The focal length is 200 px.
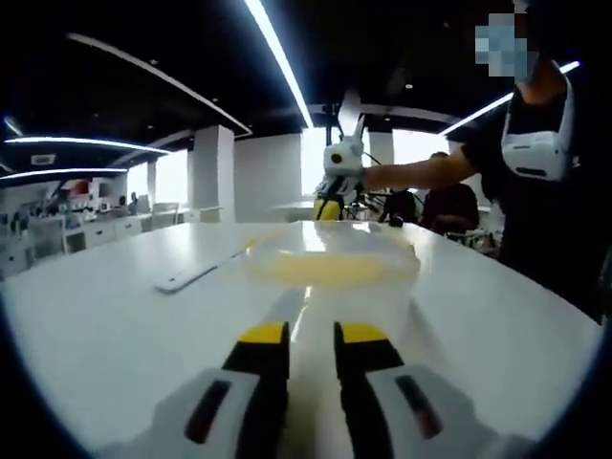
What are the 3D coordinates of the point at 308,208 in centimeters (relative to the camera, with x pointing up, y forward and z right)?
(23.7, 241.4, -1.1)

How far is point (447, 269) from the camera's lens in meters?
0.293

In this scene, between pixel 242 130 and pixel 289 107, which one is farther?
pixel 242 130

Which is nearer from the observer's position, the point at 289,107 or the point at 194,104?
the point at 194,104

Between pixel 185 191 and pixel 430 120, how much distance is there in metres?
7.009

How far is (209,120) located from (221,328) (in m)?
4.941

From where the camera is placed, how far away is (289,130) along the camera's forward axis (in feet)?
16.353

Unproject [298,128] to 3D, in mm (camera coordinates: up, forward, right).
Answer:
(2695, 4954, -283)

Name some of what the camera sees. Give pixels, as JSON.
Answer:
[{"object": "storage box", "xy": [330, 273]}, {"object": "white table", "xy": [105, 325]}]

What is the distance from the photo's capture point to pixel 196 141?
3.985 m

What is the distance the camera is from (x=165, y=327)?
148 mm

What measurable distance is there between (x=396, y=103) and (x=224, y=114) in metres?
3.645

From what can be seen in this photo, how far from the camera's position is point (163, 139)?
4.044 meters

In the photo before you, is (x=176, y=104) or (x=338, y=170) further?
(x=176, y=104)

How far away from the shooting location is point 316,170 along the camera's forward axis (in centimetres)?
505.3

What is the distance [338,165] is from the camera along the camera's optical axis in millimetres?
390

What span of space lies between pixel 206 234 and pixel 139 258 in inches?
12.51

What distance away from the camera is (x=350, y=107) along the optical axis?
95.0cm
